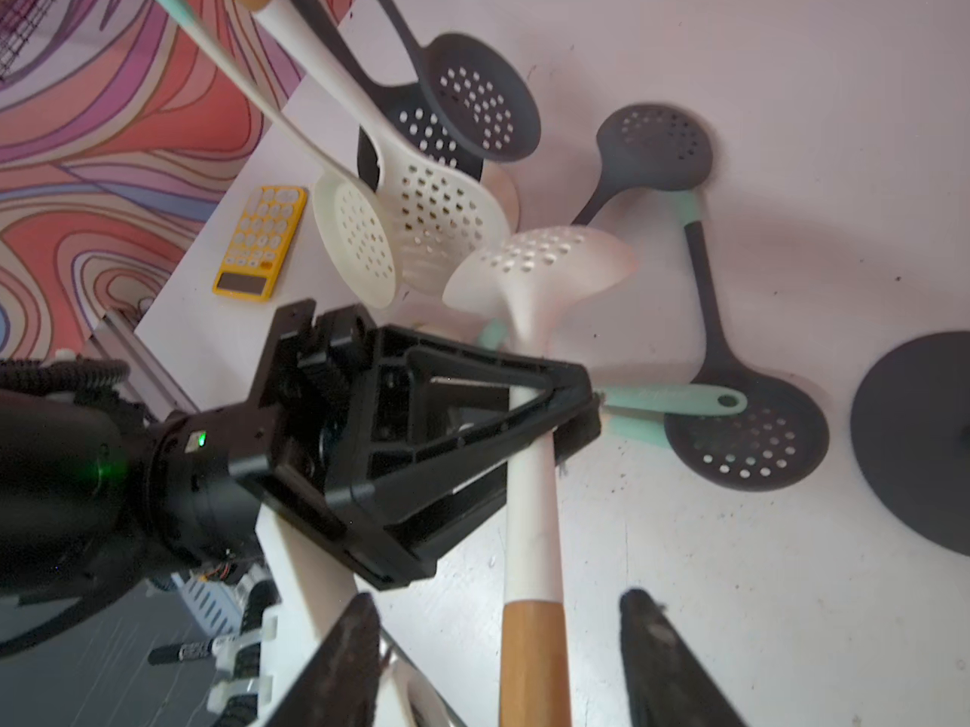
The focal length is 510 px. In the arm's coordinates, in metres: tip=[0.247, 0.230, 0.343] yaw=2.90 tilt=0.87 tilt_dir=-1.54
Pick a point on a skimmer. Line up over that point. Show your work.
Skimmer: pixel (540, 264)
Where the gripper would land: (559, 592)
Error right in the image ≈ -0.009 m
Error up in the image ≈ 0.114 m
Image right, in the arm's axes = (cos(yaw), sin(yaw)) = (cos(2.90), sin(2.90)) = (-0.971, 0.239)
Image up, in the arm's axes = (-sin(yaw), cos(yaw)) = (-0.239, -0.971)
Move = error right · image right + error up · image up = -0.009 · (-0.971, 0.239) + 0.114 · (-0.239, -0.971) = (-0.019, -0.113) m
New position = tip + move = (0.247, 0.230) + (-0.019, -0.113) = (0.228, 0.117) m
Length of the move = √((-0.019)² + (-0.113)²) = 0.115 m
Lined up before moving (within 0.02 m)? 0.115 ≥ 0.02, so no
